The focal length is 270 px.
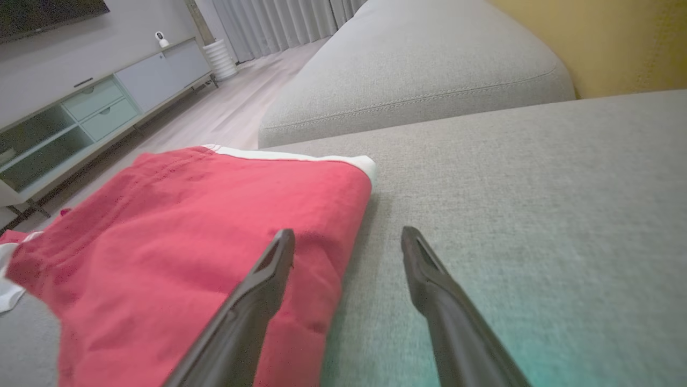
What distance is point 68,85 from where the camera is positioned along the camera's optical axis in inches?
71.74

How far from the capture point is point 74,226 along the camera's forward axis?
133 millimetres

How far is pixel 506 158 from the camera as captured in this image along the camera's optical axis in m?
0.179

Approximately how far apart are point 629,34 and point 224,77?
11.408 feet

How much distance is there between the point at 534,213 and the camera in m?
0.138

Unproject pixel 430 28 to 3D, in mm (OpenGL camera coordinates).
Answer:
(186, 401, -558)

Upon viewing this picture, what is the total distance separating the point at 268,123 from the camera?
1.689 feet

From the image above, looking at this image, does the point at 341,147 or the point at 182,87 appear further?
the point at 182,87

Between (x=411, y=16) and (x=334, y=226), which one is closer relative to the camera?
(x=334, y=226)

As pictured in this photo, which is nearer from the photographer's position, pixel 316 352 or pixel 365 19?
pixel 316 352

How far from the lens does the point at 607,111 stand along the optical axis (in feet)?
0.635

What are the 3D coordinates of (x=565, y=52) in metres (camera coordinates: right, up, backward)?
(0.363, 0.266, -0.414)

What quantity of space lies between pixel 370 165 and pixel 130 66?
104.68 inches

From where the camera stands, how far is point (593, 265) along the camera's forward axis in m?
0.110

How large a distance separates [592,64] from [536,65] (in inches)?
2.95

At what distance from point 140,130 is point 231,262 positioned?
2.762m

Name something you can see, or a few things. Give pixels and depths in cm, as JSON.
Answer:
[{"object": "garment", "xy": [188, 246], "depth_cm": 11.4}, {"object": "low cabinet", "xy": [81, 113], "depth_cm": 167.0}]

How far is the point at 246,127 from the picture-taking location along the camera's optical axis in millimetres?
1593
